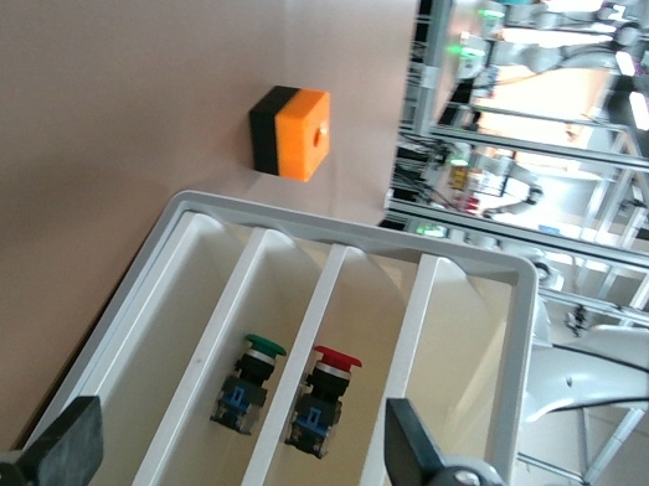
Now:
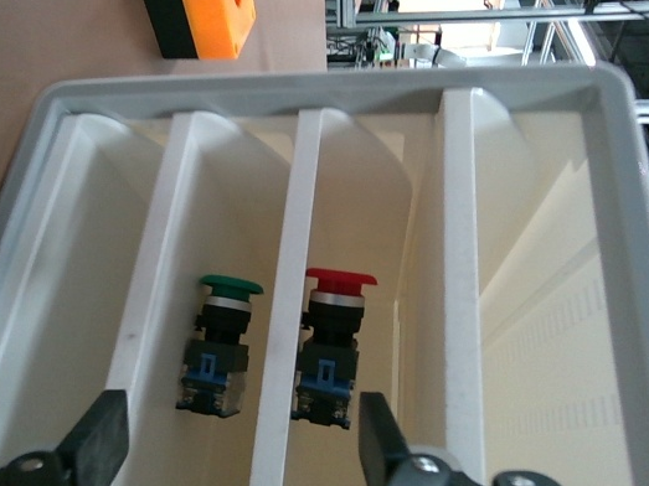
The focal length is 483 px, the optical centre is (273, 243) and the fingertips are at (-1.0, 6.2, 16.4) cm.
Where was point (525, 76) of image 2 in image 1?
[477, 255]
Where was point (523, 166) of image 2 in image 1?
[477, 310]
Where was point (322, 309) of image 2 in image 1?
[321, 374]
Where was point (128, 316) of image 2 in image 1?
[199, 348]
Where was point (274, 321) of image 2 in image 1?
[285, 376]
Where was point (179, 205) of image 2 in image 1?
[246, 285]
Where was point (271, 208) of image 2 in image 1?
[305, 299]
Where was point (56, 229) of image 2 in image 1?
[165, 283]
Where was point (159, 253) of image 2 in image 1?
[227, 313]
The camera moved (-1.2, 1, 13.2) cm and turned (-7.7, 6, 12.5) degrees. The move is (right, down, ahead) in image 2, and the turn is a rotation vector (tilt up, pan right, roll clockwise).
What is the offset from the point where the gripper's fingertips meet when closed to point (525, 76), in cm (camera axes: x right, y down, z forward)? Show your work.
Match in image 1: (477, 255)
Lens distortion: small
Corrected for the turn = (477, 255) rotated by (7.7, -6, -12.5) degrees = (413, 153)
Shift in x = 413 - 525 = -112 px
Pixels from centre = 413 - 273 = 140 px
Depth = (focal length × move right - pixels from centre × move ahead) / shift = (483 × (-1.2) - 140 × 13.2) / (-112) = (-579.6 - 1848) / (-112) = -2427.6 / (-112) = 21.7 cm
Right of the camera ≈ 11.5 cm
Down from the camera ≈ -7.6 cm
Offset = (right, down, depth) - fingertips = (11.5, -7.6, 21.7) - (-1.0, 6.2, 16.4) = (12.5, -13.8, 5.3) cm
Between the fingers? no
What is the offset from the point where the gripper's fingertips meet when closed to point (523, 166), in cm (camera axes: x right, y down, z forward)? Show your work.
Match in image 1: (477, 310)
Lens distortion: small
Corrected for the turn = (477, 310) rotated by (7.7, -6, -12.5) degrees = (422, 205)
Shift in x = 422 - 523 = -101 px
Pixels from centre = 422 - 273 = 149 px
Depth = (focal length × move right - pixels from centre × move ahead) / shift = (483 × (-1.2) - 149 × 13.2) / (-101) = (-579.6 - 1966.8) / (-101) = -2546.4 / (-101) = 25.2 cm
Right of the camera ≈ 13.2 cm
Down from the camera ≈ -4.0 cm
Offset = (right, down, depth) - fingertips = (13.2, -4.0, 25.2) - (-1.0, 6.2, 16.4) = (14.2, -10.2, 8.8) cm
Between the fingers? no
